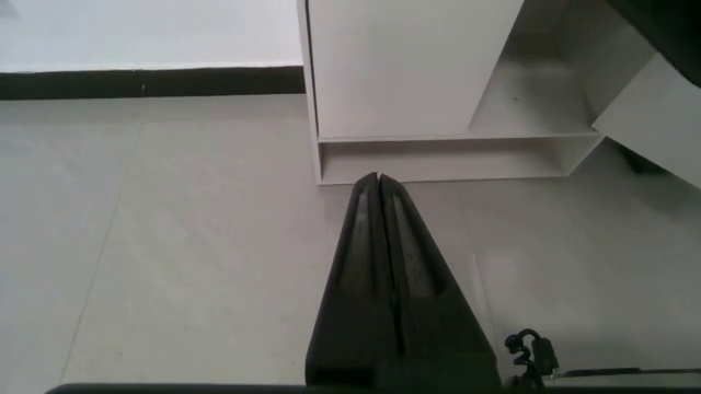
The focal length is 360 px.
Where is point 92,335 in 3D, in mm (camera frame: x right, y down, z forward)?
(-358, 186, 493)

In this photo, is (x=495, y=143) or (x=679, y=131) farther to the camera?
(x=495, y=143)

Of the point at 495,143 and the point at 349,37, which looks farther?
the point at 495,143

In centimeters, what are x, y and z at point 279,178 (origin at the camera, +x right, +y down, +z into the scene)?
(-12.3, -4.1, 62.8)

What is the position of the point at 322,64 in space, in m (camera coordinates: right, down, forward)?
(-0.031, -0.160, 0.411)

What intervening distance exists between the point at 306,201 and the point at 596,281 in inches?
18.81

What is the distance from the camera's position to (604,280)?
0.552 m

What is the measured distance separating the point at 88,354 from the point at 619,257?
80.7cm

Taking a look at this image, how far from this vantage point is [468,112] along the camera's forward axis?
0.497 m

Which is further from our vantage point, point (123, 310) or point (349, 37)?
point (123, 310)

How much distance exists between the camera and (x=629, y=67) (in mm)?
470

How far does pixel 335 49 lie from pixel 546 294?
1.517 feet

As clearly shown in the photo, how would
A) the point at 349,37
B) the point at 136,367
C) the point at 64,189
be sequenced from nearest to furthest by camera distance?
1. the point at 349,37
2. the point at 136,367
3. the point at 64,189

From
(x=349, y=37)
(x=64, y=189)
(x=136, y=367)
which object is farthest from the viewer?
(x=64, y=189)

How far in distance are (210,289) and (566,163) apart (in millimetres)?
628

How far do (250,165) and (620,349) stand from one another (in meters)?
0.640

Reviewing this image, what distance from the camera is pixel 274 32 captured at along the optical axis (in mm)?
625

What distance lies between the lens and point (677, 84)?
17.19 inches

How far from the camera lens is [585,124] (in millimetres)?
543

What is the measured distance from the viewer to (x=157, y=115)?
0.690m

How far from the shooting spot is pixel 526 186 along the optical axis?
0.638 meters

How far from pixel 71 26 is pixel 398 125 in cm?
57.3

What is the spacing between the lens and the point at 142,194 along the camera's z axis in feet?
1.983
